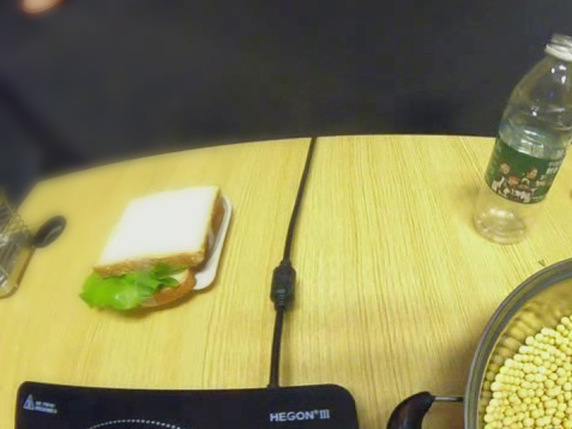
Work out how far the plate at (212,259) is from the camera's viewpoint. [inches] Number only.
8.9
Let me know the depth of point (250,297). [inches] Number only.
8.3
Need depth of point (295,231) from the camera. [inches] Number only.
9.7
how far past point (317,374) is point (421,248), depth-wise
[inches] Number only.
2.1
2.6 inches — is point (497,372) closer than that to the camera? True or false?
false
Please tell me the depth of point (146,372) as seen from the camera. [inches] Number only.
7.2
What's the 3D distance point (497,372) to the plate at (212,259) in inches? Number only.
6.8
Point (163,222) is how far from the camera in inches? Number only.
9.1
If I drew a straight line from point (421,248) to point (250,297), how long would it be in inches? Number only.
4.3
